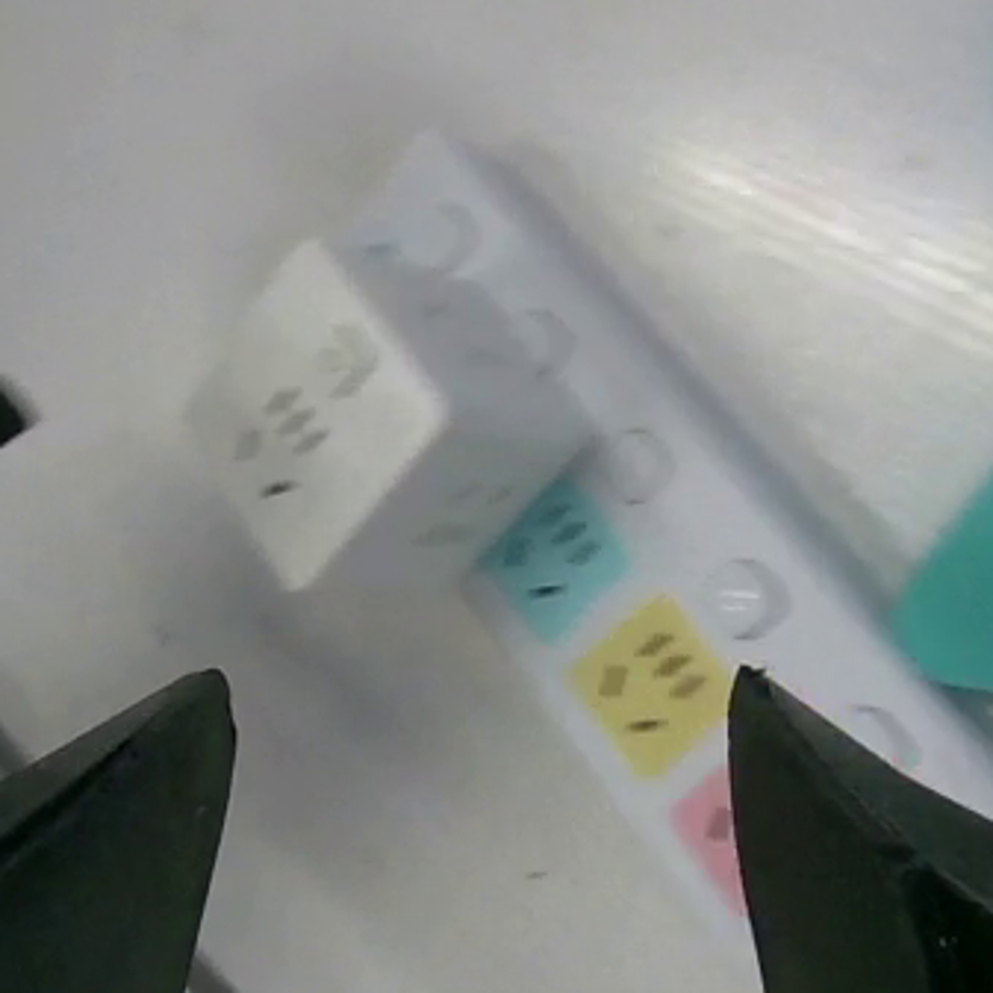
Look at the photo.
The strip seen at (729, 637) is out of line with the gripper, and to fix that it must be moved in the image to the left.
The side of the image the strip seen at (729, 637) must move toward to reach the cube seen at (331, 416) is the left.
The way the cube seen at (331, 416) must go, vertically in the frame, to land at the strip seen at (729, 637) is down.
